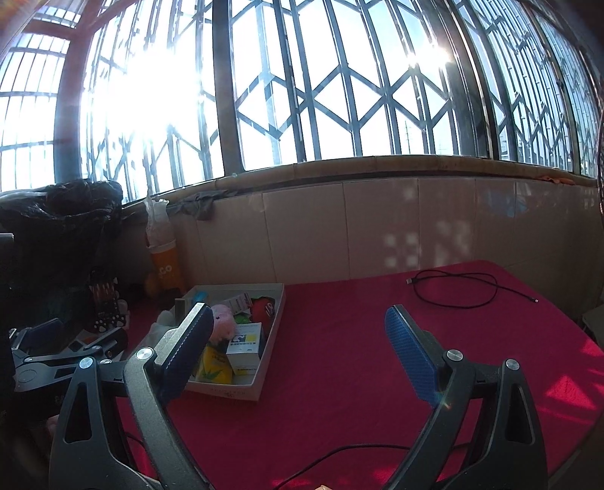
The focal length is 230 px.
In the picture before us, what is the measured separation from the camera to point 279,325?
45.3 cm

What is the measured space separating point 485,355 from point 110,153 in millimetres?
1395

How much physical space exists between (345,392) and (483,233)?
0.61 meters

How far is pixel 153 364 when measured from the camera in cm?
6.6

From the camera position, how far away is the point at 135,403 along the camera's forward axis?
0.145ft

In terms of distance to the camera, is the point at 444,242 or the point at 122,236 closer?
the point at 444,242

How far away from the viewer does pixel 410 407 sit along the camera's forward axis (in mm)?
222

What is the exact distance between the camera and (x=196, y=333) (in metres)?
0.09

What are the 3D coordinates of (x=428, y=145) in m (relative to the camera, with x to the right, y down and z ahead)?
(0.467, -0.364, 0.691)

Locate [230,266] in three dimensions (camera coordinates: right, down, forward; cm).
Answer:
(-18.9, 5.6, 62.3)

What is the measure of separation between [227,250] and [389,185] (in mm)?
454

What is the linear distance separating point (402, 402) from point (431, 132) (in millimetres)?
836

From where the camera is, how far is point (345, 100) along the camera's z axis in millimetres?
680

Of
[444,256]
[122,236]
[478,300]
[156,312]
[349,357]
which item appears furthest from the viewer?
[122,236]

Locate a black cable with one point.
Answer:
(453, 290)

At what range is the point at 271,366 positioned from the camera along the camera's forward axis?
1.132 feet

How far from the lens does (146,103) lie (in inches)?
26.39

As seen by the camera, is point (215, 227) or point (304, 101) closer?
point (215, 227)
